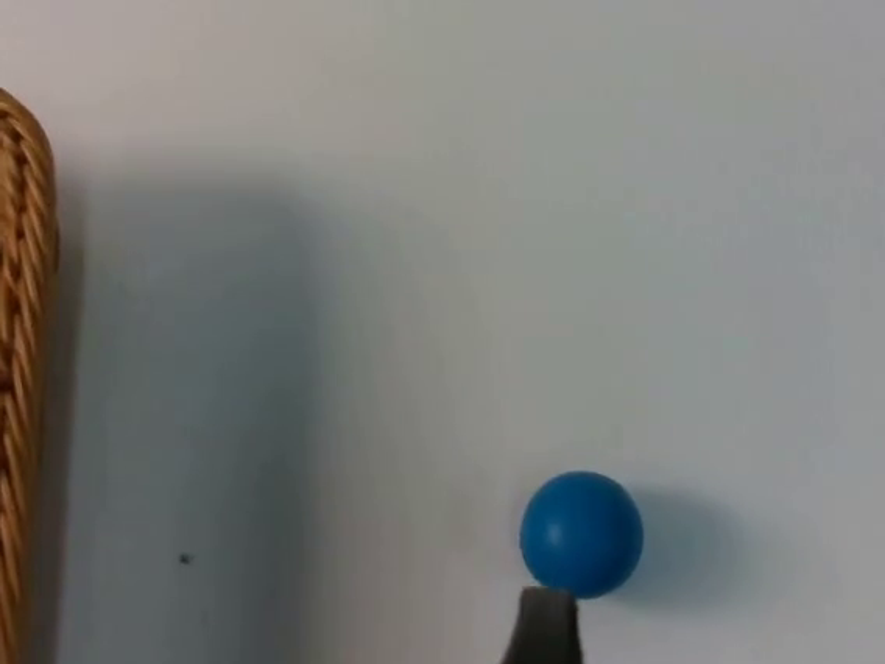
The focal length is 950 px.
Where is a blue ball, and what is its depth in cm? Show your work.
Pixel: (580, 530)
Opposite edges: (526, 512), (638, 553)
Size in the image = √((638 - 526)² + (553 - 512)²) = 119 px
Physical size ≈ 4.1 cm
Distance = focal length × physical size / size in the image = 950 × 4.1 / 119 = 32.7 cm
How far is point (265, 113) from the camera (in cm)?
39.1
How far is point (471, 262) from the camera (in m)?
0.382
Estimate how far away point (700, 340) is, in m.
0.379
